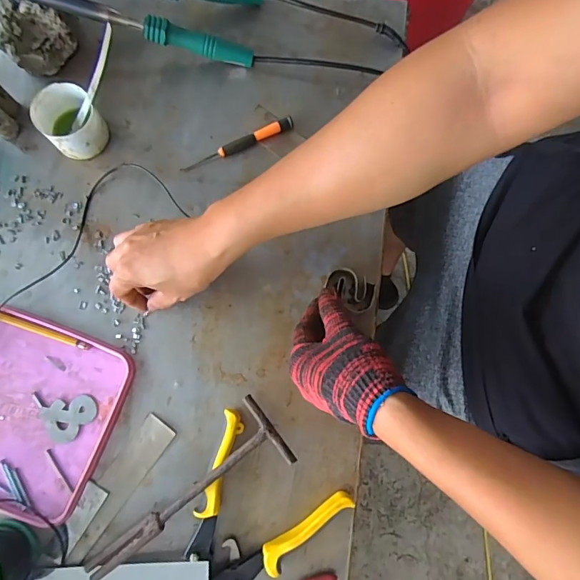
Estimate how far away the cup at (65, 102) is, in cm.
48.9
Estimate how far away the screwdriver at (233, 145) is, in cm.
51.1
